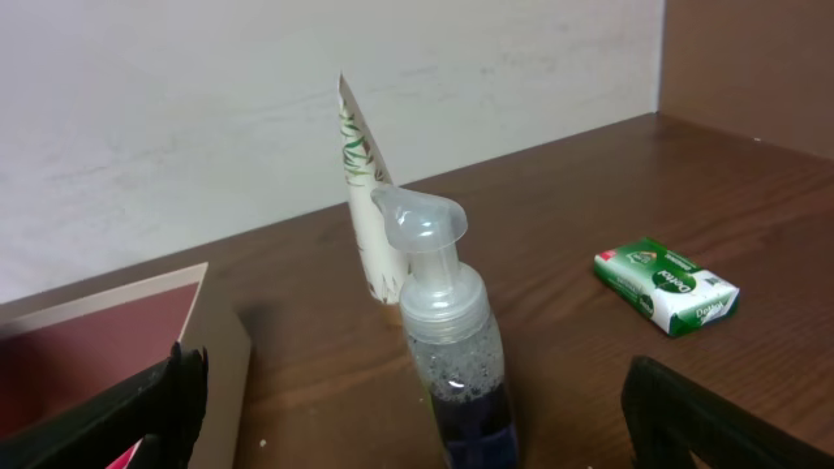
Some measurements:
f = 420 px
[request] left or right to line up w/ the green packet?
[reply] Right.
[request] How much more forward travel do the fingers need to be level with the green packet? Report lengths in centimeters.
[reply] 18.2 centimeters forward.
